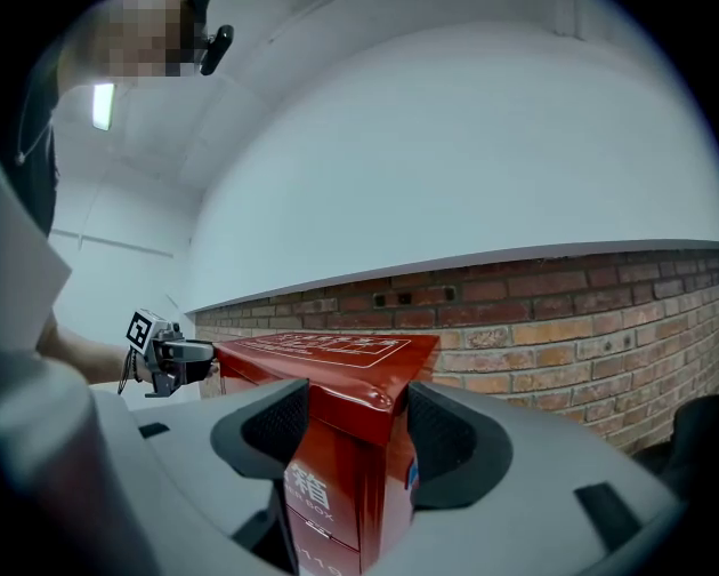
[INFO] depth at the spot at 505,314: 341mm
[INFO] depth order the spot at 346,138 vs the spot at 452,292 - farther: the spot at 346,138
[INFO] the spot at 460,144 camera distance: 309mm
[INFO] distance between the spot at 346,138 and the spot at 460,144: 386mm
